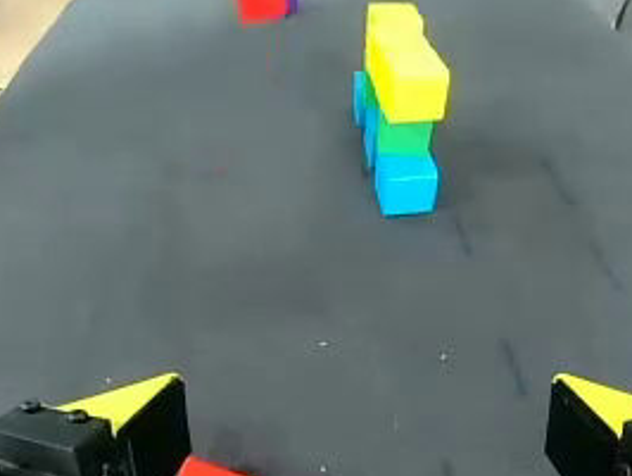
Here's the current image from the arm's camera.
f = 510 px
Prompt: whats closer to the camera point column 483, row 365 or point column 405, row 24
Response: Pretty sure it's point column 483, row 365.

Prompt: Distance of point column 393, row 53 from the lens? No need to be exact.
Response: Close to 10 inches.

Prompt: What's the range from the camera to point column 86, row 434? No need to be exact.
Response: Estimated at 3 inches.

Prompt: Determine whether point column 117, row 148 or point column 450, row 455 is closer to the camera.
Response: Point column 450, row 455 is the nearer one.

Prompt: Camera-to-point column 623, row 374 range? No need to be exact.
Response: Maybe 8 inches.

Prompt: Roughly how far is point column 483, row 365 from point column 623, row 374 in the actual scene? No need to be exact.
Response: roughly 3 inches

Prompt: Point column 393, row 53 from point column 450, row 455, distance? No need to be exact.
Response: About 8 inches apart.

